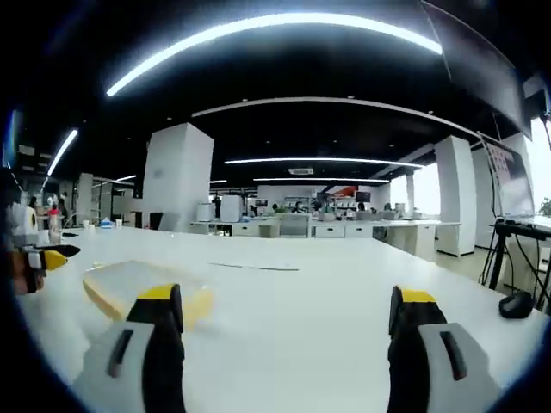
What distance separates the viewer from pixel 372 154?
4.132m

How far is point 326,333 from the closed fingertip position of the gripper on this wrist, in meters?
0.141

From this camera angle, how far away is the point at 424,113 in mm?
2231

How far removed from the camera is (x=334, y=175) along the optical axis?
478.4cm

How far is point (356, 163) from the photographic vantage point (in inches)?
180.56

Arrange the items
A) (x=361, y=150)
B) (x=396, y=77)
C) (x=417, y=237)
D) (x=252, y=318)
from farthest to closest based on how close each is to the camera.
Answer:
1. (x=361, y=150)
2. (x=417, y=237)
3. (x=396, y=77)
4. (x=252, y=318)

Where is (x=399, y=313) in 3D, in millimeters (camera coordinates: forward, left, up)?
(70, -61, -54)

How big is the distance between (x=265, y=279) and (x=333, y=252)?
1.085ft

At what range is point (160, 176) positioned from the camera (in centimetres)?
188.1

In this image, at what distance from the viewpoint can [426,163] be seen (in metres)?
3.813

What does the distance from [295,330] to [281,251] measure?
0.419 meters

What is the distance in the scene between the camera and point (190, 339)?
0.527ft

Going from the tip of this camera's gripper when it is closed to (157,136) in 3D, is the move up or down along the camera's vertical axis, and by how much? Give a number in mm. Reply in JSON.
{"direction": "up", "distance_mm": 1090}

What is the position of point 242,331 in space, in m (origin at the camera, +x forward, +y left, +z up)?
(0.198, 0.056, -0.161)

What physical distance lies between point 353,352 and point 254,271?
30.9 centimetres

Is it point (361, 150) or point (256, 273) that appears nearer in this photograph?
point (256, 273)

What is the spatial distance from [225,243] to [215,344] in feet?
1.796

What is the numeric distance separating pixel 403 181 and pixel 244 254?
5.473m

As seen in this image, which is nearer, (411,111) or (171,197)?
(171,197)

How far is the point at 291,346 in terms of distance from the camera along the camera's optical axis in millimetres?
177

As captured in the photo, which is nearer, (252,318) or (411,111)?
(252,318)

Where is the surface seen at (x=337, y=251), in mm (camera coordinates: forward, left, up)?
(644, -198, -154)

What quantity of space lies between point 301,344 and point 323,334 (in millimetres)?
37

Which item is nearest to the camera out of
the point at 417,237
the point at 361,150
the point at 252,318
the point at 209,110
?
the point at 252,318

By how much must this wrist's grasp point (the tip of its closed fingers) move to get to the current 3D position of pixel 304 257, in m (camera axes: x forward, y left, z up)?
(0.440, -0.052, -0.097)

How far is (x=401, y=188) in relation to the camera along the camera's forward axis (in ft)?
14.778

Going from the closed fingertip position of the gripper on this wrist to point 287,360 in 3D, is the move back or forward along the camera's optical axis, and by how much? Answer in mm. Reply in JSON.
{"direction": "forward", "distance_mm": 23}
